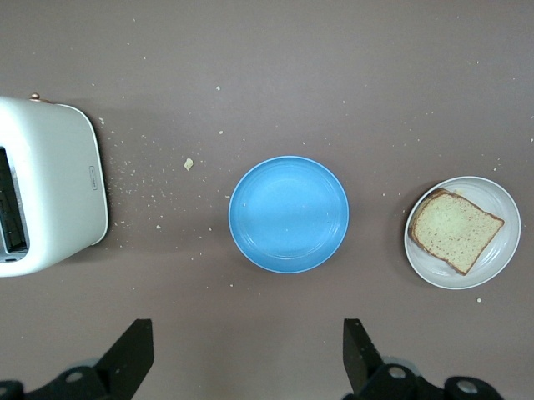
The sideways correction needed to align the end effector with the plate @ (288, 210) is 1.6 in right.
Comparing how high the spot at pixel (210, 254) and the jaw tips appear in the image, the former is higher.
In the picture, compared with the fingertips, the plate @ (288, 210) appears higher.
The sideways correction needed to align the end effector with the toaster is 10.3 in left.
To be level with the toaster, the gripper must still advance 9.6 in.
